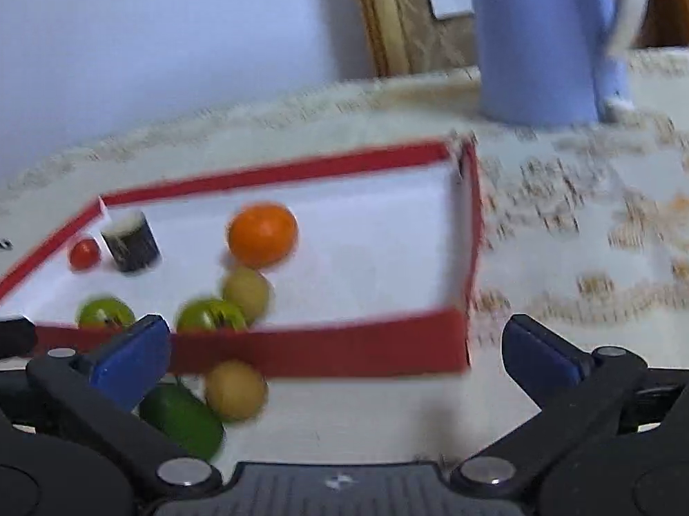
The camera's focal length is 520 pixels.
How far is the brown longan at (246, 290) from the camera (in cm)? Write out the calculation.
True size ≈ 2.9 cm
Endpoints: (228, 271), (267, 312)
Size in pixels = sqrt((267 - 228)^2 + (312 - 271)^2) = 57 px
Distance = focal length * true size / size in pixels = 520 * 2.9 / 57 = 26.5 cm
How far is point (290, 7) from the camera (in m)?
1.027
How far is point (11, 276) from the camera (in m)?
0.322
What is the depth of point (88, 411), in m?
0.068
